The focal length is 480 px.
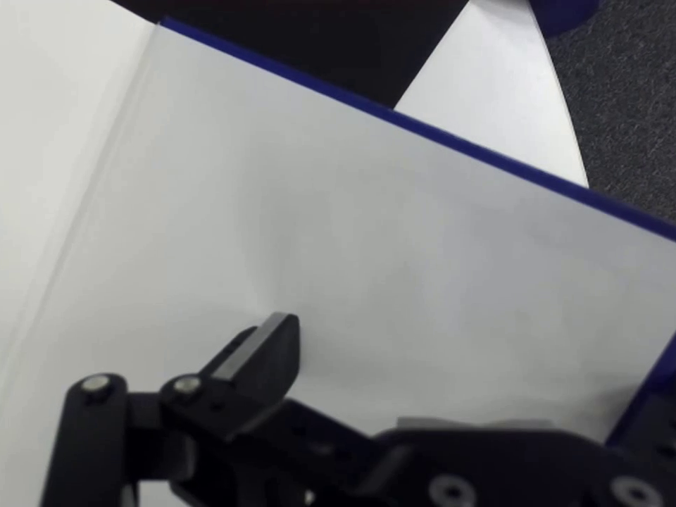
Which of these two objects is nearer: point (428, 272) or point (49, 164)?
point (428, 272)

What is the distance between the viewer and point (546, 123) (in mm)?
242

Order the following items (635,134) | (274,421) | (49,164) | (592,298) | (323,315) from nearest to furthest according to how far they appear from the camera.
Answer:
(274,421) → (592,298) → (323,315) → (49,164) → (635,134)

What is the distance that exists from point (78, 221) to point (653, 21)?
1243mm

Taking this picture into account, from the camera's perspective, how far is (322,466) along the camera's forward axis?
8.1 centimetres

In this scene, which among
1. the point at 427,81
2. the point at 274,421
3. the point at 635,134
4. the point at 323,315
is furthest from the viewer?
the point at 635,134

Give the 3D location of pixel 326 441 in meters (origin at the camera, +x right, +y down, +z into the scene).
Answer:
(-0.002, 0.034, 0.086)

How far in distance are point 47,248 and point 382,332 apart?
0.468 ft

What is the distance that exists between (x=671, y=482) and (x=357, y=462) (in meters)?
0.047

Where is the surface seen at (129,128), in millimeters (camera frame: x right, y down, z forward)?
(-83, -50, 188)

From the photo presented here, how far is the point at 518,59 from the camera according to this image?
0.758ft

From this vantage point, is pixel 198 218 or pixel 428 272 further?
pixel 198 218

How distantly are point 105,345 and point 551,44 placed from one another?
1.078 m

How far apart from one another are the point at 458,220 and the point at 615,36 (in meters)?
1.131

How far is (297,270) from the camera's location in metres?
0.169

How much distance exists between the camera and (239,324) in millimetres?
176

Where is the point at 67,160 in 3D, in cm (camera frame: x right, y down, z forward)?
(-10.9, -3.8, 18.9)

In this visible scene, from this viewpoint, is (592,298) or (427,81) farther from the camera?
(427,81)

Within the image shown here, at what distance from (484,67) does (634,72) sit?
1057 millimetres

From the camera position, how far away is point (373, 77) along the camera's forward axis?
0.218m

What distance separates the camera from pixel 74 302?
196 millimetres

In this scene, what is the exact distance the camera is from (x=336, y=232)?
0.533 feet

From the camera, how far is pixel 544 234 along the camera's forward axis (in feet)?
0.462
